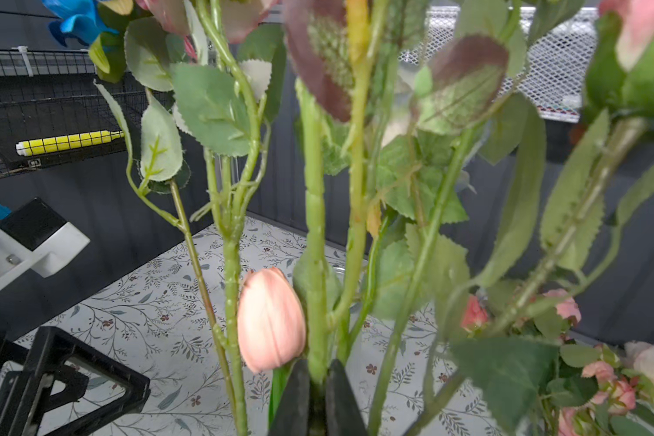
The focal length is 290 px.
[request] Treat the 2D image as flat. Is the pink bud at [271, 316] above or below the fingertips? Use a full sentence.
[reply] The pink bud at [271, 316] appears above the fingertips in the 2D image.
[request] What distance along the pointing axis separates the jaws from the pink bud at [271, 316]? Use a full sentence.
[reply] Along where the gripper points, the separation between its tips and the pink bud at [271, 316] is 1.6 in.
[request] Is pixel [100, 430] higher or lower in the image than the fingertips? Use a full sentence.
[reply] Pixel [100, 430] is lower in the image.
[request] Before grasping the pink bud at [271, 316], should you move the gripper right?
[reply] No.
